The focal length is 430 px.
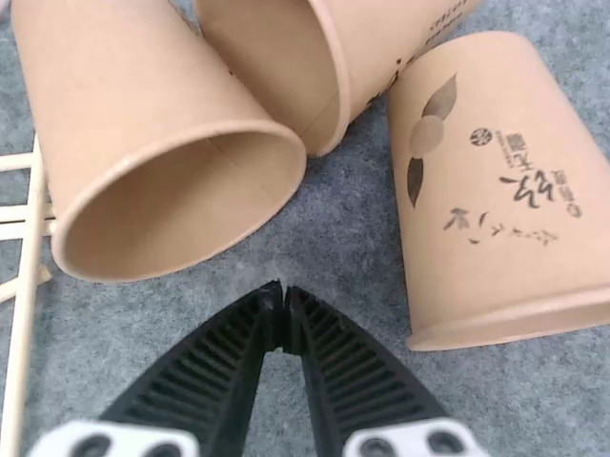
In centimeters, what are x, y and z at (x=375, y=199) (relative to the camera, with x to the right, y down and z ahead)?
(2.4, -1.2, 16.9)

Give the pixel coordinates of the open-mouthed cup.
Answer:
(163, 162)

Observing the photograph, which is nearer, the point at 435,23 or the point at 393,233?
the point at 435,23

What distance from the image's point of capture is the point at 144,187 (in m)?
0.16

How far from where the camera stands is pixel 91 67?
108mm

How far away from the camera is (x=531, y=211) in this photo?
0.10m

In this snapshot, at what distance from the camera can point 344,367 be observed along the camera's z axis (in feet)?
0.31

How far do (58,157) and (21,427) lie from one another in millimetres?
96

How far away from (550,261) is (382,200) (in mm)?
81

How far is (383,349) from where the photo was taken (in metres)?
0.10

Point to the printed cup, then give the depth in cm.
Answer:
(486, 190), 10.9 cm

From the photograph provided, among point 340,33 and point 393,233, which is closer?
point 340,33

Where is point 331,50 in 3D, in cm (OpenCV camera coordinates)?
(0.4, -4.4, 10.7)

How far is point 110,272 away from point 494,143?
0.12 m

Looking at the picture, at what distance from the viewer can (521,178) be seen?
0.11 m

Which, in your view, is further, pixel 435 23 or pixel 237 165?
pixel 237 165

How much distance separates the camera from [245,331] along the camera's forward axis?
0.11 metres

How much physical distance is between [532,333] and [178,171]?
13.9 cm

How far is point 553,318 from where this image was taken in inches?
5.63
